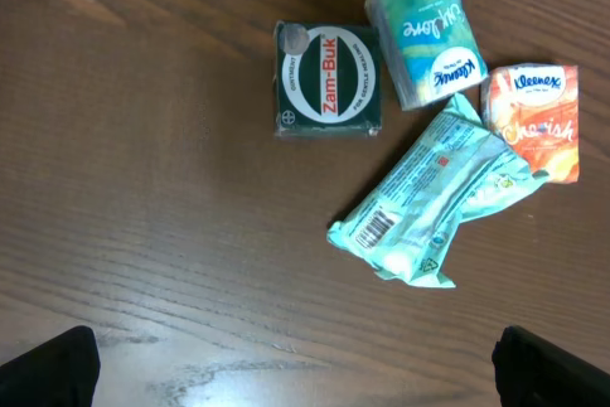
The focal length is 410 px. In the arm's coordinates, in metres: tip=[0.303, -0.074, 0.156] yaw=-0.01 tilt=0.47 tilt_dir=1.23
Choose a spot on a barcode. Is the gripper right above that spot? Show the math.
Barcode: pixel (382, 223)
Spot straight below the gripper: (250, 256)
Gap right in the image ≈ 0.077 m
Gap up in the image ≈ 0.023 m
Image right, in the arm's axes = (cos(yaw), sin(yaw)) = (cos(-0.01), sin(-0.01)) = (1.000, -0.010)
Image up, in the arm's axes = (-sin(yaw), cos(yaw)) = (0.010, 1.000)
Move = gap right × image right + gap up × image up = 0.077 × (1.000, -0.010) + 0.023 × (0.010, 1.000) = (0.077, 0.022) m
Goal = tip + move = (0.303, -0.074) + (0.077, 0.022) = (0.380, -0.052) m
Length of the move = √(0.077² + 0.022²) = 0.080 m
Lined up (within 0.02 m)? 0.080 ≥ 0.02, so no
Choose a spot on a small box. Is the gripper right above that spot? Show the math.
Small box: pixel (329, 53)
Spot straight below the gripper: (250, 256)
Gap right in the image ≈ 0.043 m
Gap up in the image ≈ 0.121 m
Image right, in the arm's axes = (cos(yaw), sin(yaw)) = (cos(-0.01), sin(-0.01)) = (1.000, -0.010)
Image up, in the arm's axes = (-sin(yaw), cos(yaw)) = (0.010, 1.000)
Move = gap right × image right + gap up × image up = 0.043 × (1.000, -0.010) + 0.121 × (0.010, 1.000) = (0.044, 0.121) m
Goal = tip + move = (0.303, -0.074) + (0.044, 0.121) = (0.347, 0.047) m
Length of the move = √(0.044² + 0.121²) = 0.129 m
Lined up (within 0.02 m)? 0.129 ≥ 0.02, so no
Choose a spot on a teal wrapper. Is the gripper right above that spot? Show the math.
Teal wrapper: pixel (460, 178)
Spot straight below the gripper: (250, 256)
Gap right in the image ≈ 0.121 m
Gap up in the image ≈ 0.050 m
Image right, in the arm's axes = (cos(yaw), sin(yaw)) = (cos(-0.01), sin(-0.01)) = (1.000, -0.010)
Image up, in the arm's axes = (-sin(yaw), cos(yaw)) = (0.010, 1.000)
Move = gap right × image right + gap up × image up = 0.121 × (1.000, -0.010) + 0.050 × (0.010, 1.000) = (0.121, 0.049) m
Goal = tip + move = (0.303, -0.074) + (0.121, 0.049) = (0.424, -0.025) m
Length of the move = √(0.121² + 0.049²) = 0.131 m
Lined up (within 0.02 m)? 0.131 ≥ 0.02, so no
